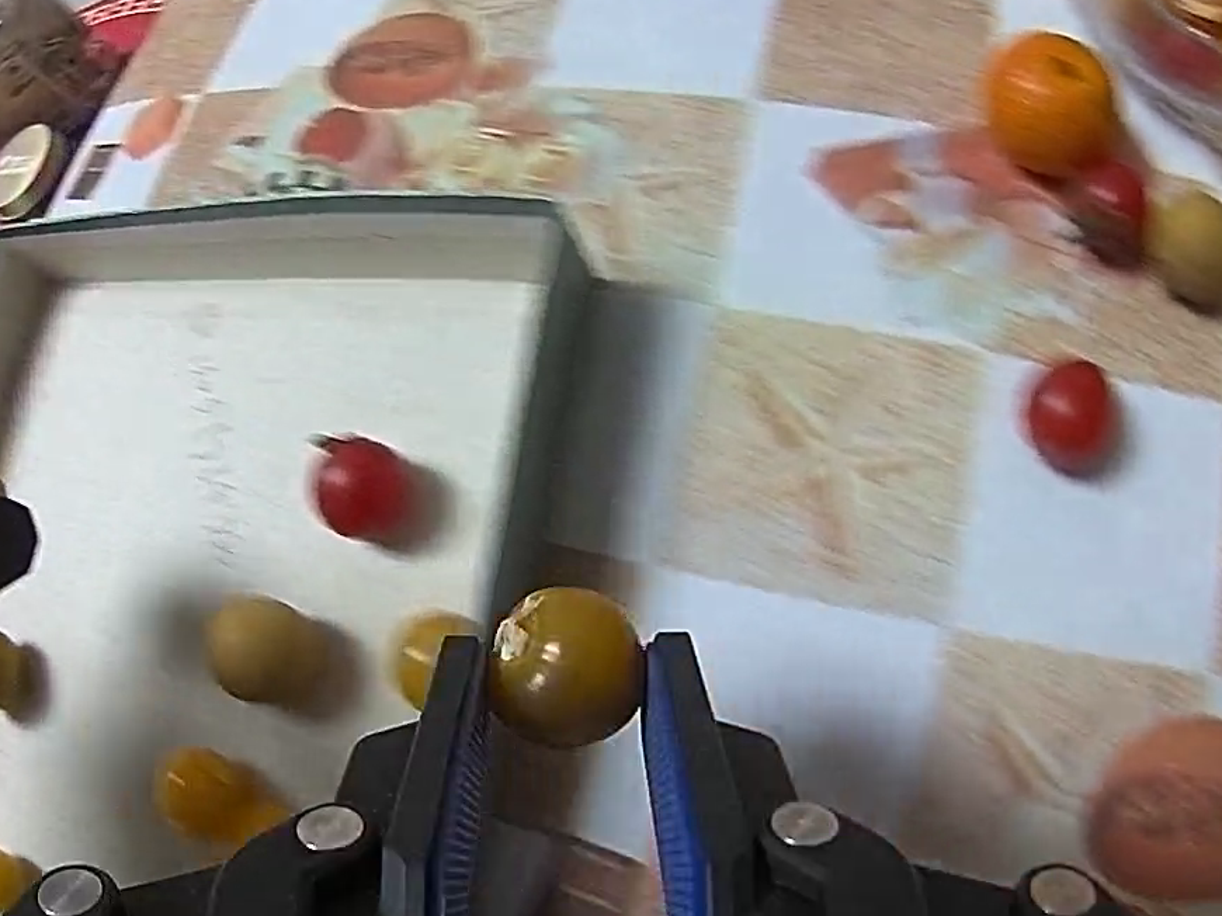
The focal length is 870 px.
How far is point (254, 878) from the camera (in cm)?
6.6
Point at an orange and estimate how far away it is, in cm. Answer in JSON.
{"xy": [1047, 100], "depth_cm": 16.6}
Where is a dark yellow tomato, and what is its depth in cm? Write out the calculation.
Position in the image: (565, 662)
Edge pixels: (565, 586), (565, 749)
Apparent size = 749 − 586 = 163 px
Real size ≈ 2.3 cm
Distance = focal length × real size / apparent size = 870 × 2.3 / 163 = 12.3 cm
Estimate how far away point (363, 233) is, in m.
0.21
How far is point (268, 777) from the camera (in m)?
0.19
